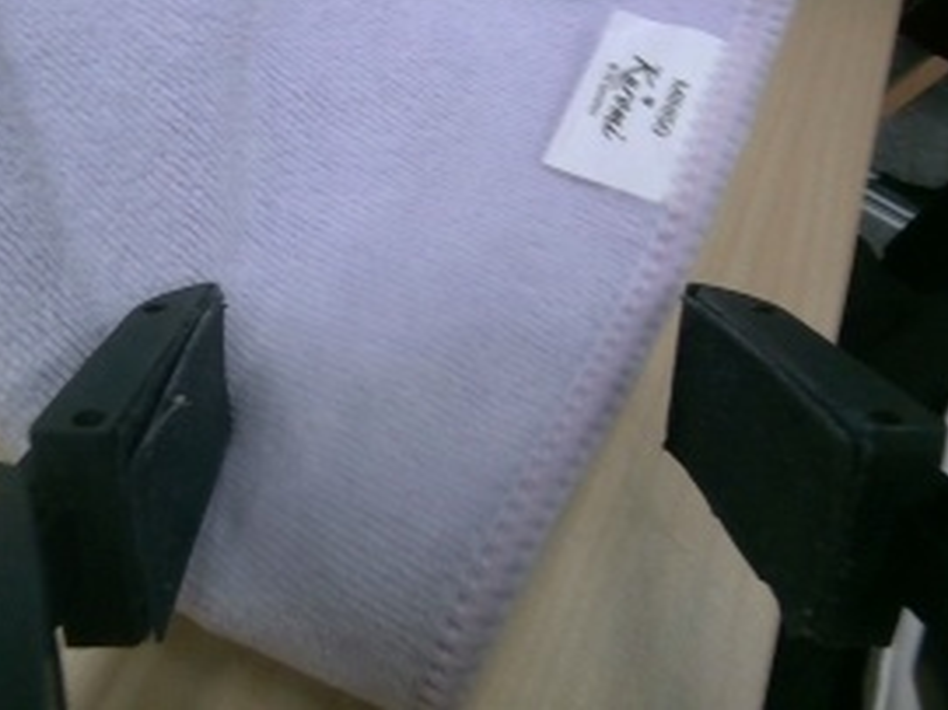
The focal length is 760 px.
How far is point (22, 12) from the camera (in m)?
0.141
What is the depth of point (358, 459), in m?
0.102
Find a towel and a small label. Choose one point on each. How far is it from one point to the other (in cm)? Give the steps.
Towel: at (337, 134), depth ~ 14.3 cm
Small label: at (631, 106), depth ~ 16.1 cm
Difference in the image plane ~ 6.2 cm
Depth difference = 16.1 - 14.3 = 1.8 cm
Distance = sqrt(difference in the image plane**2 + depth difference**2) = sqrt(6.2**2 + 1.8**2) = 6.5 cm
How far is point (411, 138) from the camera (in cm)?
14.9
